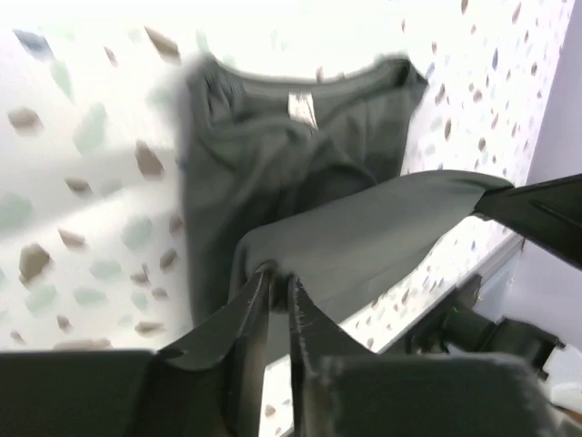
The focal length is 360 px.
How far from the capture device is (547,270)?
702 millimetres

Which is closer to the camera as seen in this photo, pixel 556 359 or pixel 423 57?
pixel 423 57

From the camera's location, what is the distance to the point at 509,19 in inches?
14.98

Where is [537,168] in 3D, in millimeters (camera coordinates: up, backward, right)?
(95, -632, 434)

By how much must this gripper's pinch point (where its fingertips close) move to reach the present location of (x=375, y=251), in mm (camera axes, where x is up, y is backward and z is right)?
(8, -45, 51)

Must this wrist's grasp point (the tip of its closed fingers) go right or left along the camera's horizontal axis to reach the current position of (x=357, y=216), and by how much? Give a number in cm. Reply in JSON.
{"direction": "right", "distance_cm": 4.2}

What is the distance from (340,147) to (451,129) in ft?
0.596

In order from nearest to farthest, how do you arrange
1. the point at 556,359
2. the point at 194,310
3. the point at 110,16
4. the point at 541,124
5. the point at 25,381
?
the point at 25,381, the point at 110,16, the point at 194,310, the point at 556,359, the point at 541,124

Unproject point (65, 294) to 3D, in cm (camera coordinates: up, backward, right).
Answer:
(-3.9, -18.5, -12.3)

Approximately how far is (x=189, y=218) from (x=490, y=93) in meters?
0.381

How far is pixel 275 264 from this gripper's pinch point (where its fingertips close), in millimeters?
7

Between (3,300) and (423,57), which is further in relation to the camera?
(423,57)

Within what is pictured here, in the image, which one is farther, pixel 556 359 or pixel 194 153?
pixel 556 359

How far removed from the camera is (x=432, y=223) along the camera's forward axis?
22.9cm

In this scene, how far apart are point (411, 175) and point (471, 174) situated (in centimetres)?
5.3

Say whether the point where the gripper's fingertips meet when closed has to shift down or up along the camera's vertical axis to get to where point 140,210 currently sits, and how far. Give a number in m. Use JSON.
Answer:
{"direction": "up", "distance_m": 0.030}

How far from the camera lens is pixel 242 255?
0.167m

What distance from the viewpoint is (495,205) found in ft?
0.843

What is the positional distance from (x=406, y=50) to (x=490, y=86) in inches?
6.93

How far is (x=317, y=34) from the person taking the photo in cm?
23.1

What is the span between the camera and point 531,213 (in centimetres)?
24.3

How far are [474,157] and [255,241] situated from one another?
0.378 m

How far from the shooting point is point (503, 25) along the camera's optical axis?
1.233 feet

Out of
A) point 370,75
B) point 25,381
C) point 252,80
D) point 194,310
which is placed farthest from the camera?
point 370,75

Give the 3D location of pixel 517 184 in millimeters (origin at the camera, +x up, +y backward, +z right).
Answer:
(61, -582, 366)

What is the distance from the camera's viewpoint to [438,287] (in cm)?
51.0

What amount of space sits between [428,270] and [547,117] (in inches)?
14.23
